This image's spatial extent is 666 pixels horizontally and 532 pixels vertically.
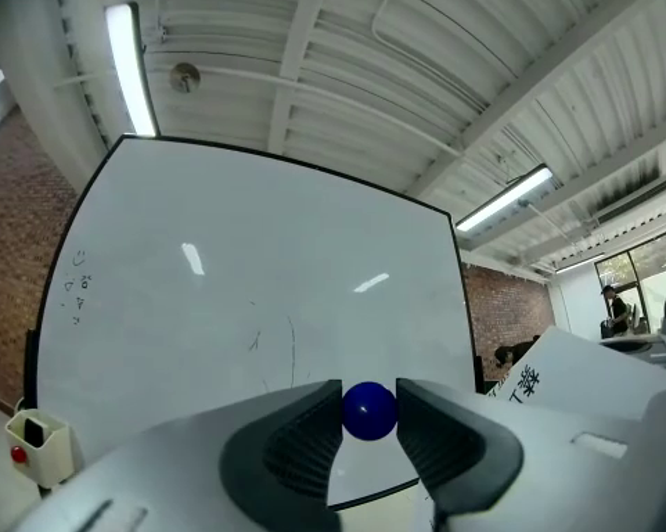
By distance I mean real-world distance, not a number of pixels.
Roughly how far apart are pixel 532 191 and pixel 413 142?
6.018 feet

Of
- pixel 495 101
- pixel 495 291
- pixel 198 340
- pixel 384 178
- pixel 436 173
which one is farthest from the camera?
pixel 495 291

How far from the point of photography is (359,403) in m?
0.09

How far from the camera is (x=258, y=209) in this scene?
48.3 cm

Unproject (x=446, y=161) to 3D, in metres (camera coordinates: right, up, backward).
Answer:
(0.992, 0.966, -1.609)

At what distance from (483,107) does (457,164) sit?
532 mm

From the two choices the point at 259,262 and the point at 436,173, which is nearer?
the point at 259,262

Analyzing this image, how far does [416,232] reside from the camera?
63.7 cm

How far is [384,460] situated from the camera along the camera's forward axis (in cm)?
34.3

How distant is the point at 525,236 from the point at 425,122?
2.98 m

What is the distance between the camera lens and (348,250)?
1.719 feet

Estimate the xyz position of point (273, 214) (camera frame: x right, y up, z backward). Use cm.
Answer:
(-14.2, 12.3, -49.1)

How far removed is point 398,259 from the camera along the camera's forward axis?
56.7cm

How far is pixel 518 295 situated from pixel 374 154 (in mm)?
4028

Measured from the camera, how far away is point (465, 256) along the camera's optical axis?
9.803 ft

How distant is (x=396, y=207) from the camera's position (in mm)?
644

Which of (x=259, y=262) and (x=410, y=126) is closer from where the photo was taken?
(x=259, y=262)

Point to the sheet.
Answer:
(589,380)

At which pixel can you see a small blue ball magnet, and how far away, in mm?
(370, 412), 87 mm
